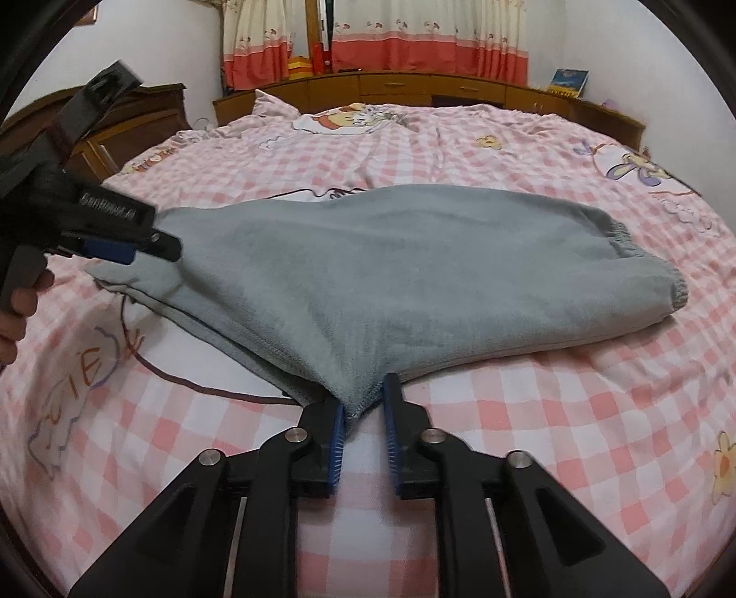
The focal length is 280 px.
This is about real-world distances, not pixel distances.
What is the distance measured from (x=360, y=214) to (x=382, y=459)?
0.195m

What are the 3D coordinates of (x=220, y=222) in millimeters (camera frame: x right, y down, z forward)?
(-152, -88, 253)

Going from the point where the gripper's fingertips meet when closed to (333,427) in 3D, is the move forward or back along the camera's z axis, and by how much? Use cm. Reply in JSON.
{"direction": "back", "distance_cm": 4.0}

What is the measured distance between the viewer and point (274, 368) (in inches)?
5.10

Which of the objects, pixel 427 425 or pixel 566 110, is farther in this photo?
pixel 566 110

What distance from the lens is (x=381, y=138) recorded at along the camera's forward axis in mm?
428

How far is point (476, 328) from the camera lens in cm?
13.5

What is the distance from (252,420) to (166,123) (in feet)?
5.861

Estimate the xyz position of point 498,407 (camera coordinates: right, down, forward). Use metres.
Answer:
(0.060, 0.046, 0.115)

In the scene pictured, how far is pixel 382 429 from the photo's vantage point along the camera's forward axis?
112 millimetres

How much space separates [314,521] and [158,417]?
0.091 m

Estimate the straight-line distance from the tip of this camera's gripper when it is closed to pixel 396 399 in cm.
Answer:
2.8

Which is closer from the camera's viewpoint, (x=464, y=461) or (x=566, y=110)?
(x=464, y=461)

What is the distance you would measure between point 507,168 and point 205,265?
378 mm

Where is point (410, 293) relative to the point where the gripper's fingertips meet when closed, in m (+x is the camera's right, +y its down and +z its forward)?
(0.022, -0.045, 0.029)

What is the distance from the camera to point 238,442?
101mm

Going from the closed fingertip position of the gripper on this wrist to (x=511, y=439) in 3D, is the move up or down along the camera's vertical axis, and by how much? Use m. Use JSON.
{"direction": "down", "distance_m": 0.021}

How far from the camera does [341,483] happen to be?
9.2 centimetres

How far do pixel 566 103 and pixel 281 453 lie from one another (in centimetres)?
249.9

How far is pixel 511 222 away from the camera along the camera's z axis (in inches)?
8.52

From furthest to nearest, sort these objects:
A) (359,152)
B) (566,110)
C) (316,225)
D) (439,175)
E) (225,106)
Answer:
(225,106), (566,110), (359,152), (439,175), (316,225)

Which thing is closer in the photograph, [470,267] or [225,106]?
[470,267]

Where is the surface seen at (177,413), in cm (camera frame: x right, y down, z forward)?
(-9.2, 5.0, 10.7)

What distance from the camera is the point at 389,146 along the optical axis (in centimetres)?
39.5

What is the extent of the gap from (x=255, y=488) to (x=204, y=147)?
2.828 feet

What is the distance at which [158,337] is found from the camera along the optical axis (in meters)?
0.145

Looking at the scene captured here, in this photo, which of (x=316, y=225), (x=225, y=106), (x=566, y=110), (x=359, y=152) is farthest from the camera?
(x=225, y=106)
